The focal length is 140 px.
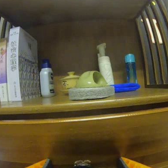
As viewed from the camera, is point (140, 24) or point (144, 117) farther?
point (140, 24)

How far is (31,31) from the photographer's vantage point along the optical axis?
1.904 feet

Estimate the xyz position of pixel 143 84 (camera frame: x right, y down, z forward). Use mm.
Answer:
(252, -3, 568)

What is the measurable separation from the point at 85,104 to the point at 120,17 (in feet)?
1.736

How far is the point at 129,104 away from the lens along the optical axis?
216 millimetres

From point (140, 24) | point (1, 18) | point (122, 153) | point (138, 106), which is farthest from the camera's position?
point (140, 24)

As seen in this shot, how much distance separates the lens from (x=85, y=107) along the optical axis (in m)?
0.218

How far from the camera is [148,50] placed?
1.634ft

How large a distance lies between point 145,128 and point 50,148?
0.109 m

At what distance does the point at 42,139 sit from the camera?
5.41 inches

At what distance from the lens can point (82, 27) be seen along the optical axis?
0.578 m

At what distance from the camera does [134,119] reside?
0.459ft

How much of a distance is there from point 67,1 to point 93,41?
0.744ft

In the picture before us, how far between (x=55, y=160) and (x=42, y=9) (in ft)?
1.773

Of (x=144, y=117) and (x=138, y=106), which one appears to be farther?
(x=138, y=106)

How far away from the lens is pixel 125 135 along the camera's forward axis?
0.139 m

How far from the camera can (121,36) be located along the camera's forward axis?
1.881 feet

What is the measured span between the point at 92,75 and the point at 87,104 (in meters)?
0.086

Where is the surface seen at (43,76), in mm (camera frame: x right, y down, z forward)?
(-125, -30, 430)

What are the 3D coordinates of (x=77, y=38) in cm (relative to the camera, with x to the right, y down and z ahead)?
(-2.7, -22.1, 57.7)

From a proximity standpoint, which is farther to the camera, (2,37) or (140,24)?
(140,24)

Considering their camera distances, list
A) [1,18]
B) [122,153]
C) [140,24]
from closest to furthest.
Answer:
1. [122,153]
2. [1,18]
3. [140,24]
